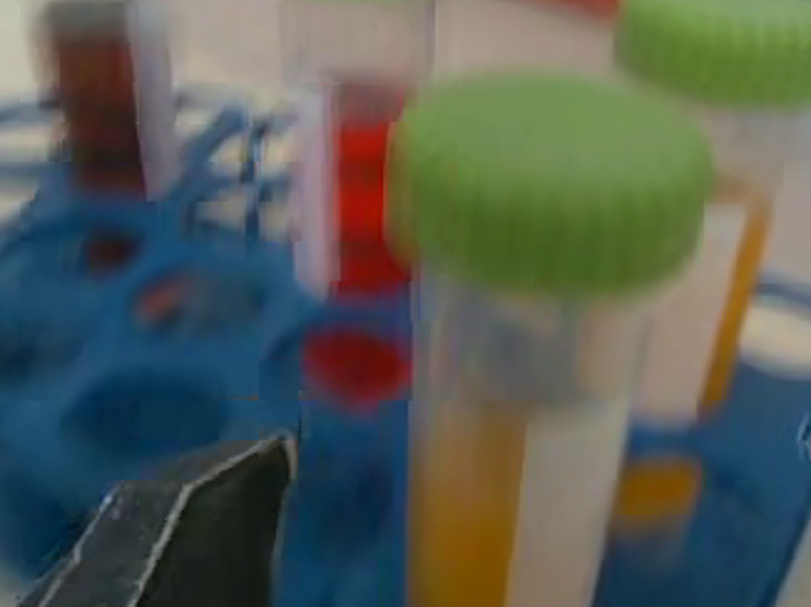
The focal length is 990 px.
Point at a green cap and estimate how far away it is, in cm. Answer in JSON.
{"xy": [541, 185], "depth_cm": 9.5}
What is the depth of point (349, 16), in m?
0.167
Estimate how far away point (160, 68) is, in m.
0.216
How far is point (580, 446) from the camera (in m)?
0.116
